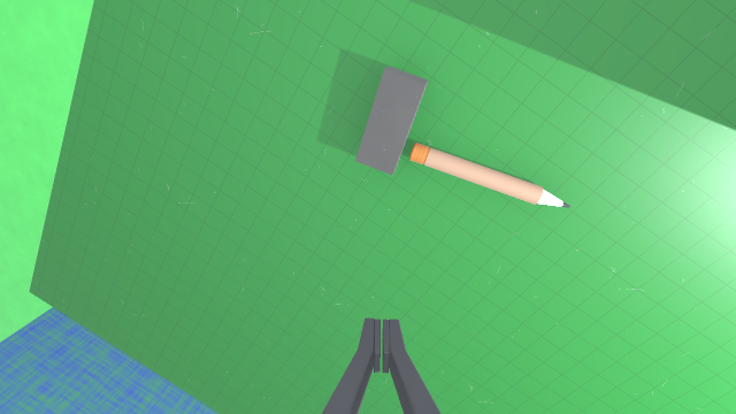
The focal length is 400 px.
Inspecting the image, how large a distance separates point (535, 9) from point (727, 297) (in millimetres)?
249

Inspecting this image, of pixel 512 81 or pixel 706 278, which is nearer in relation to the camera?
pixel 512 81

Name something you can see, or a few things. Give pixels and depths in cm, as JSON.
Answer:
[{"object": "marker", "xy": [483, 176], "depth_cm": 28.4}, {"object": "block", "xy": [390, 120], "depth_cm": 27.5}]

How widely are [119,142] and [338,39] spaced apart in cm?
22.2

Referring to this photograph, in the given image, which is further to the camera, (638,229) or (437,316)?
(437,316)

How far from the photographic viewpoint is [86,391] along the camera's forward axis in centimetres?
51.2

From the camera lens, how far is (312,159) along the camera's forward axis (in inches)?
12.69

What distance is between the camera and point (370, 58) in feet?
0.925

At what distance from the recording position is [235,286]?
15.55 inches

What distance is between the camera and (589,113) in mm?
265

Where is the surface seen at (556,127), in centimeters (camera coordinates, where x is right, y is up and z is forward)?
(12.8, 5.4, 27.3)

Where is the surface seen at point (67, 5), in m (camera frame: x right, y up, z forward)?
(-0.768, 0.515, 1.028)

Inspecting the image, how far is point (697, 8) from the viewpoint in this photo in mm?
231

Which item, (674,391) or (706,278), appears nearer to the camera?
(706,278)

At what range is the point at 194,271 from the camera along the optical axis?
1.309 feet

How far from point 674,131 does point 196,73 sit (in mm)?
341

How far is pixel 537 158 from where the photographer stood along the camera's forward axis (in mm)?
284

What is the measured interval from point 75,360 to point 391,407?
0.427m
